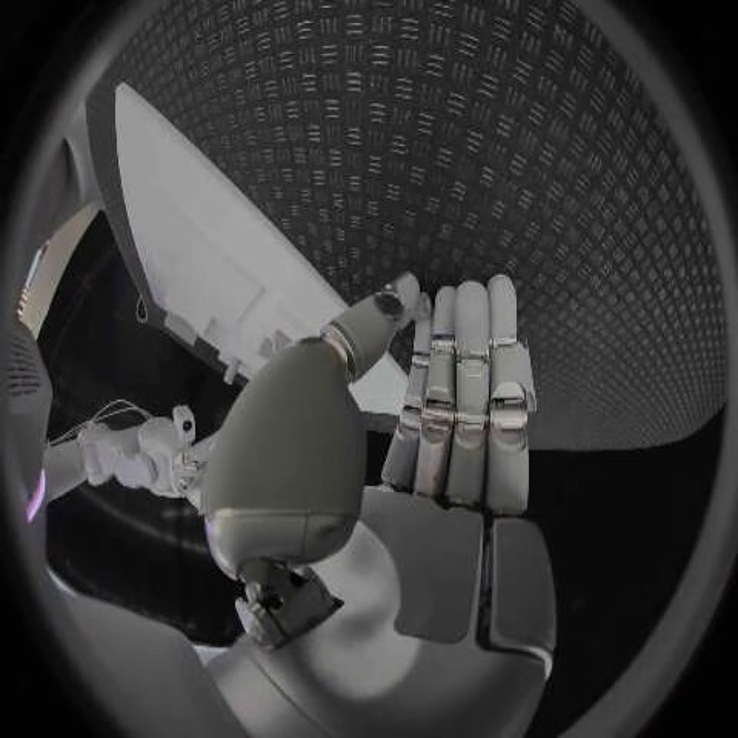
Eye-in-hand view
Query: Range to pixel <252, 300>? Give it in cm.
Result: ~15.7 centimetres
Query: Range to pixel <483, 266>? Give it in cm.
Result: ~9.0 centimetres
Query: Range to pixel <389, 203>? Give it in cm.
Result: ~8.2 centimetres
Query: Range to pixel <506, 274>? Give it in cm.
Result: ~8.8 centimetres
Query: Range to pixel <217, 234>? Give it in cm.
Result: ~11.2 centimetres
Query: Range to pixel <199, 331>? Give it in cm.
Result: ~24.0 centimetres
Query: Has pixel <360, 209> got more than 7 centimetres of space between it and the camera? (yes/no)
Result: Yes
